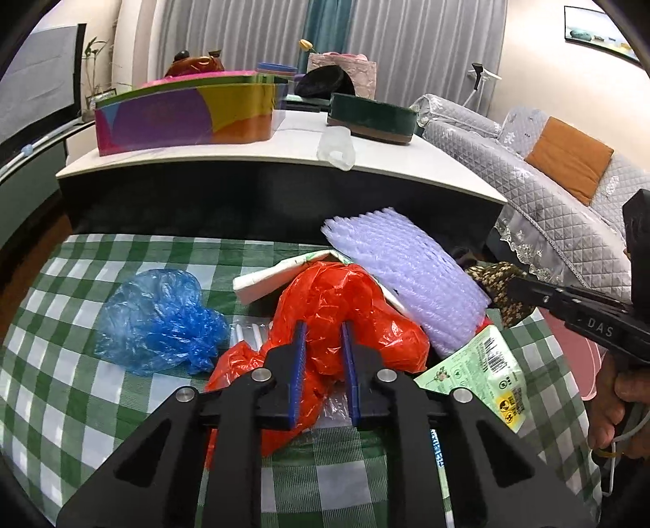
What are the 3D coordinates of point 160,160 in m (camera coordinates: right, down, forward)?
(-0.160, -0.101, 0.188)

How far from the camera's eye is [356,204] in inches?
9.50

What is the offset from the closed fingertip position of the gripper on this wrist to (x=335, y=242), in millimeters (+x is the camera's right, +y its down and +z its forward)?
(7, -50, 43)

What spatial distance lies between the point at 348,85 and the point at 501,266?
1.864ft

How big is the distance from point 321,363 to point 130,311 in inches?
5.49

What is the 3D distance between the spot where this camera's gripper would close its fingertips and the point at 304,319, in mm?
18

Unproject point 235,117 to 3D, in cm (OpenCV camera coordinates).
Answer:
(-8.9, -14.6, 20.6)

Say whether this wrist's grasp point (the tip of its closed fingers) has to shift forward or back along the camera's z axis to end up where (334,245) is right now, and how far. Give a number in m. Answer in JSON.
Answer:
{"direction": "forward", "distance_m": 0.043}

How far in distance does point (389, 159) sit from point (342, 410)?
0.243 m

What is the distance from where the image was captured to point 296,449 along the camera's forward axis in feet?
0.408

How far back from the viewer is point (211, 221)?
0.789ft

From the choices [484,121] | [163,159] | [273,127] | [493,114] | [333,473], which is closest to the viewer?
[333,473]

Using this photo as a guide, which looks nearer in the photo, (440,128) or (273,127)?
(273,127)

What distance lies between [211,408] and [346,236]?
0.140 meters

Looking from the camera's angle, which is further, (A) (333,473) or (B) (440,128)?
(B) (440,128)

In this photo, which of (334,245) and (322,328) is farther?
(334,245)

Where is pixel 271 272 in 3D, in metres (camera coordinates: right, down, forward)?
(-0.034, 0.005, 0.156)

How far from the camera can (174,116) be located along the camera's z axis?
19.1 cm

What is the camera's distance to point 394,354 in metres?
0.120

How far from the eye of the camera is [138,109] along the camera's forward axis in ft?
0.570

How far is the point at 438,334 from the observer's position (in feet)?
0.482

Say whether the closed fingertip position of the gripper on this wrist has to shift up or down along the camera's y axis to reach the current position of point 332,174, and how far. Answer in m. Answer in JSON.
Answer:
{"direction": "up", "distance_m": 0.117}

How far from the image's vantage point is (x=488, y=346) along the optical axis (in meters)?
0.154

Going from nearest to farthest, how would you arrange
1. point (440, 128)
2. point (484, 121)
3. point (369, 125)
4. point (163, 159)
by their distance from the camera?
point (163, 159) → point (369, 125) → point (440, 128) → point (484, 121)

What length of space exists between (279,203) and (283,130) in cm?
13.2

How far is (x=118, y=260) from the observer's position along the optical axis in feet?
0.688

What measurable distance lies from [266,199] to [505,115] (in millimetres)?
2336
